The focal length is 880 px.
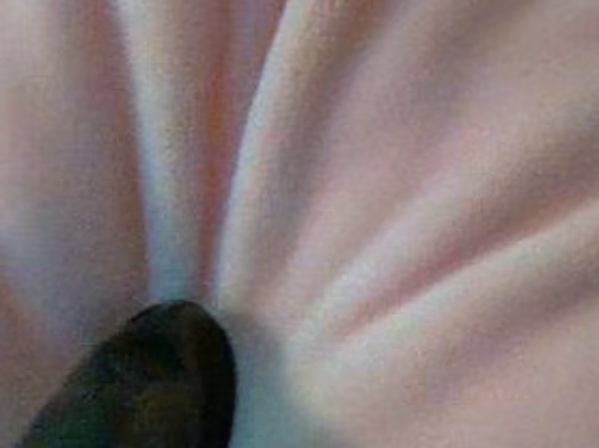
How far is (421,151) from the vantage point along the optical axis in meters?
0.089

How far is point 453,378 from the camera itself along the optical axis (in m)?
0.080

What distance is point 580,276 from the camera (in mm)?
81

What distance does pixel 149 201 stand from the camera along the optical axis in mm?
99

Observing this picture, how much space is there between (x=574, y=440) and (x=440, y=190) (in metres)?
0.028

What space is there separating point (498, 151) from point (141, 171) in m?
0.039

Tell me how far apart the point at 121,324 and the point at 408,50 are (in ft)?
0.142

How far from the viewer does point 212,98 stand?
0.097m

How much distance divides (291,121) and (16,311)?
3.6cm

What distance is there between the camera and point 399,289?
8.8 cm

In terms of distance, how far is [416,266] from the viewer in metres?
0.088

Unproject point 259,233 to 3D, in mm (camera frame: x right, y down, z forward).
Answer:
(-4, 1, 95)

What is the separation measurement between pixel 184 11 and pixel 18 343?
0.039m

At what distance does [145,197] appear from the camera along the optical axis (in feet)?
0.325

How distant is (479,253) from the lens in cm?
8.5

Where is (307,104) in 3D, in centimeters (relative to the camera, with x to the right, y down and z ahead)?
(0.1, -1.2, 9.2)

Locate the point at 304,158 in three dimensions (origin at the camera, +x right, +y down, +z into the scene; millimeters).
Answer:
(1, -7, 93)

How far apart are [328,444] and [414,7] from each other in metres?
0.044
